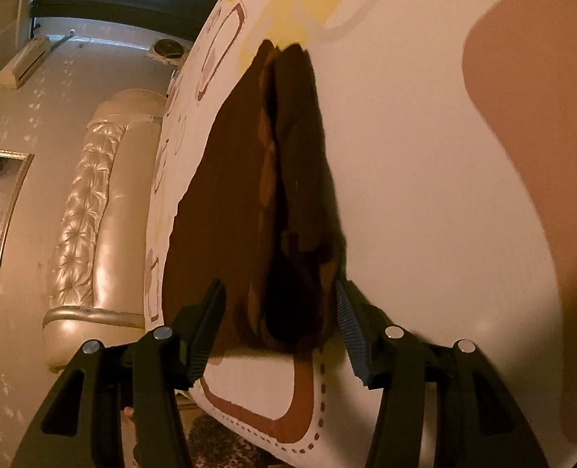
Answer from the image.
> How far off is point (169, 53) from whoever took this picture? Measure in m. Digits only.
1.799
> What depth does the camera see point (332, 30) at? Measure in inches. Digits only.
5.3
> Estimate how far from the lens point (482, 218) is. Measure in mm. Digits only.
65
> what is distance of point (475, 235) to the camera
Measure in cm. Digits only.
6.7
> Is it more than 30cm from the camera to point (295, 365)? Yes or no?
no
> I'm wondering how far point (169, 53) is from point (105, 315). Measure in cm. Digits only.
232.6
